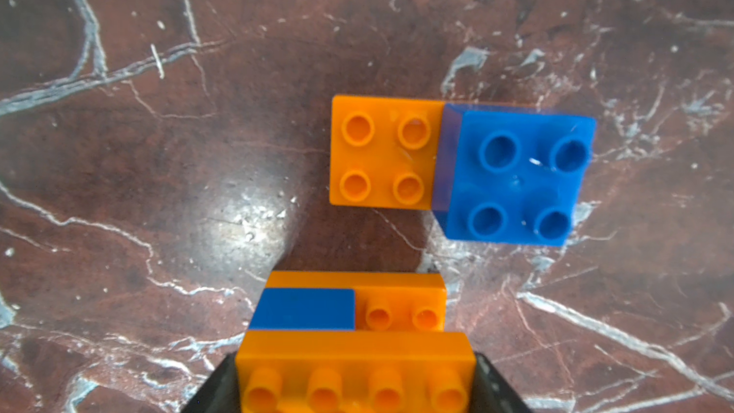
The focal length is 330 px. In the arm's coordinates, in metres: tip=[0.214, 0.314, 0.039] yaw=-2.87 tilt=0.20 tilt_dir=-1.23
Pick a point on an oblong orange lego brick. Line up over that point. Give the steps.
Oblong orange lego brick: at (400, 299)
Spot straight below the gripper: (354, 368)
Error right in the picture ≈ 0.015 m
Error up in the picture ≈ 0.008 m
Picture right, in the arm's axes = (cos(yaw), sin(yaw)) = (cos(-2.87), sin(-2.87)) = (-0.963, -0.268)
Picture up, in the arm's axes = (-sin(yaw), cos(yaw)) = (0.268, -0.963)
Move = error right · picture right + error up · picture up = 0.015 · (-0.963, -0.268) + 0.008 · (0.268, -0.963) = (-0.012, -0.012) m
New position = tip + move = (0.214, 0.314) + (-0.012, -0.012) = (0.202, 0.302) m
Length of the move = √((-0.012)² + (-0.012)²) = 0.017 m
Already lined up (within 0.02 m)? 0.017 < 0.02, so yes
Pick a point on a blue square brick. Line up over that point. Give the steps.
Blue square brick: at (513, 156)
Spot straight below the gripper: (354, 368)
Error right in the picture ≈ 0.035 m
Error up in the picture ≈ 0.060 m
Picture right, in the arm's axes = (cos(yaw), sin(yaw)) = (cos(-2.87), sin(-2.87)) = (-0.963, -0.268)
Picture up, in the arm's axes = (-sin(yaw), cos(yaw)) = (0.268, -0.963)
Move = error right · picture right + error up · picture up = 0.035 · (-0.963, -0.268) + 0.060 · (0.268, -0.963) = (-0.018, -0.067) m
New position = tip + move = (0.214, 0.314) + (-0.018, -0.067) = (0.196, 0.247) m
Length of the move = √((-0.018)² + (-0.067)²) = 0.069 m
Already lined up (within 0.02 m)? 0.069 ≥ 0.02, so no
